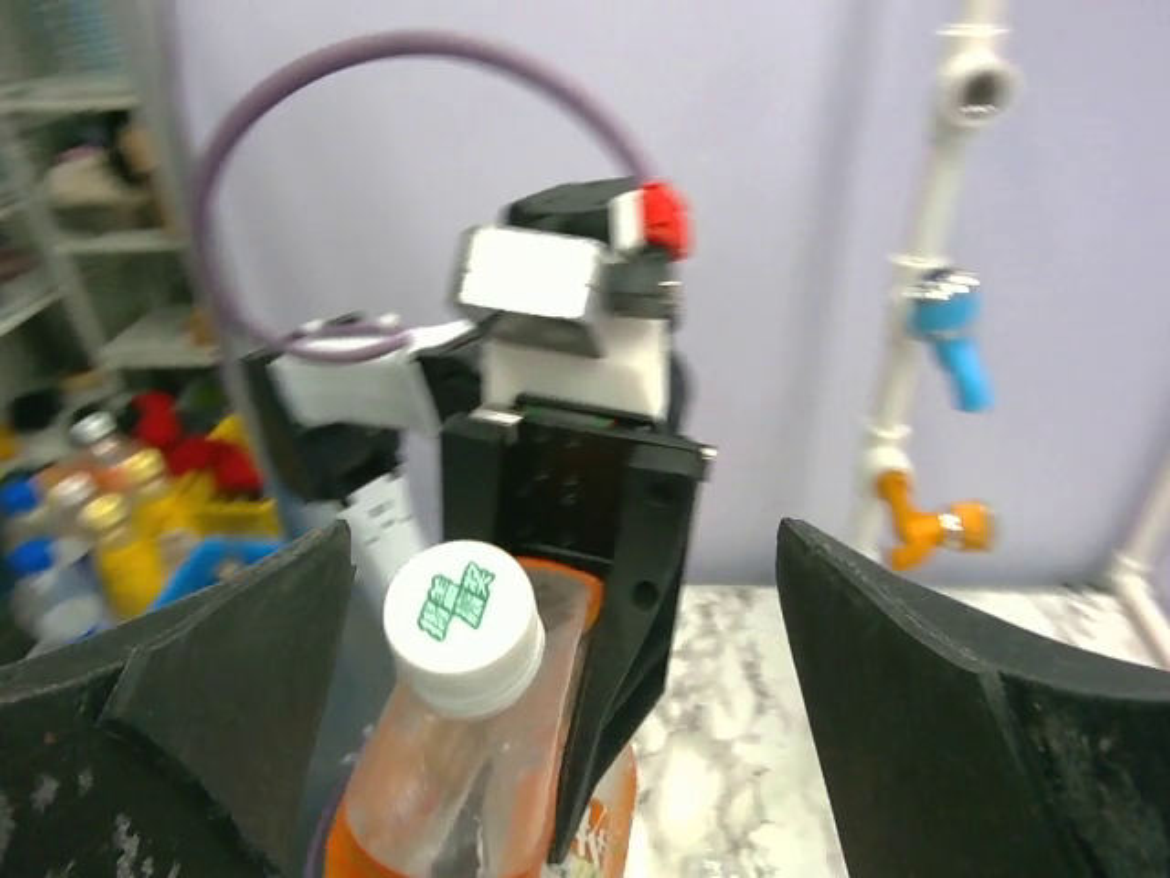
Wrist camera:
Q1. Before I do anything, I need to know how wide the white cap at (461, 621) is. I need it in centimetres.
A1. Approx. 2.7 centimetres.

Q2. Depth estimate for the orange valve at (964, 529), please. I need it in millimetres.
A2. Approx. 535 millimetres.

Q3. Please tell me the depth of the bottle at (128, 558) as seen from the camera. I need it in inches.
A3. Approx. 29.4 inches.

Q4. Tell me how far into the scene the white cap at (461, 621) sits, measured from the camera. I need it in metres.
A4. Approx. 0.133 metres.

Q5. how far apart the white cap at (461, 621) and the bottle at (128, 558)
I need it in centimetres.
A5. Approx. 77.2 centimetres.

